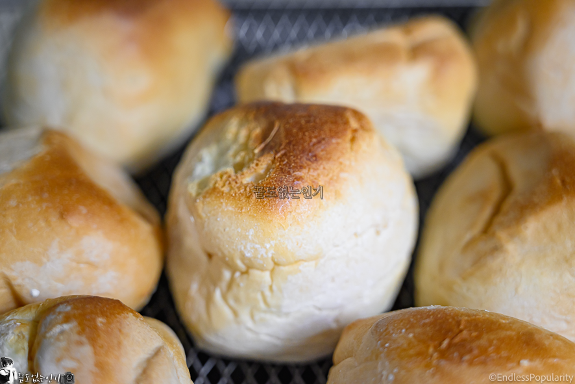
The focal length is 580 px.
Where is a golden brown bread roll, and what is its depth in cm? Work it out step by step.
Pixel: (287, 240)
Edge pixels: (207, 349), (361, 115)
Apparent size = sqrt((361 - 207)^2 + (349 - 115)^2) = 280 px
True size ≈ 7.2 cm
Depth = focal length * true size / apparent size = 580 * 7.2 / 280 = 14.9 cm
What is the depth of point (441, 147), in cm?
19.1
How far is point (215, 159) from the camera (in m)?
0.15
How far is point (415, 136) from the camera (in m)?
0.19
